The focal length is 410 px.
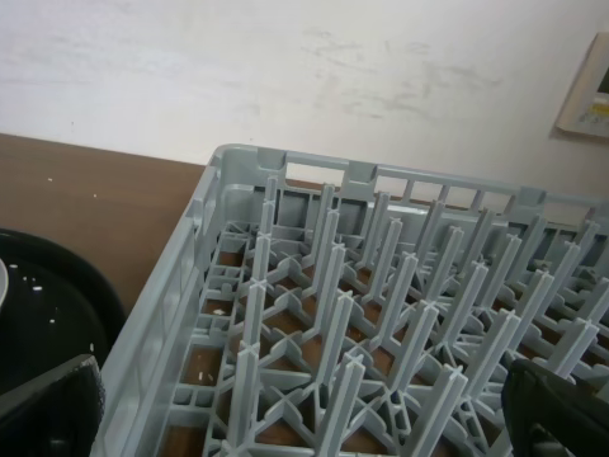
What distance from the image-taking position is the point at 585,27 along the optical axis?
51.2 centimetres

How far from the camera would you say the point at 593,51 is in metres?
0.52

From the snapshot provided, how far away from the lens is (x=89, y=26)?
0.53 meters

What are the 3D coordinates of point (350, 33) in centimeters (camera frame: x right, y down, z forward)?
(5.9, -25.0, 52.7)

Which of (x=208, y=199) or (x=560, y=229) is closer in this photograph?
(x=208, y=199)

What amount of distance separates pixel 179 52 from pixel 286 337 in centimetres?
42.4

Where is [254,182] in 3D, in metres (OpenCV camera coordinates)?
(-0.054, -0.049, 0.439)

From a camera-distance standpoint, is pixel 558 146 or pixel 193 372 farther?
pixel 558 146

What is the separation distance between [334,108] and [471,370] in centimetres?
39.6

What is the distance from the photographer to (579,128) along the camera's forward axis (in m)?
0.57

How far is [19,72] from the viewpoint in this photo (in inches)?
22.23

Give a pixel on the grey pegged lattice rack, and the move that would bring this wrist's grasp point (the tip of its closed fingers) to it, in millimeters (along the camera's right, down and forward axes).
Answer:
(402, 305), offset (81, 27, 239)

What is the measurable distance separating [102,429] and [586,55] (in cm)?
64.9

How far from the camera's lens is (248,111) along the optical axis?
0.58m

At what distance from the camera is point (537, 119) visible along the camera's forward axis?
0.57m

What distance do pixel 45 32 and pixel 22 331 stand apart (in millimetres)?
439

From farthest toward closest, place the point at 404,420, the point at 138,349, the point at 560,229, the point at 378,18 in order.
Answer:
1. the point at 378,18
2. the point at 560,229
3. the point at 404,420
4. the point at 138,349

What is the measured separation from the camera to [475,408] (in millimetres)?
289
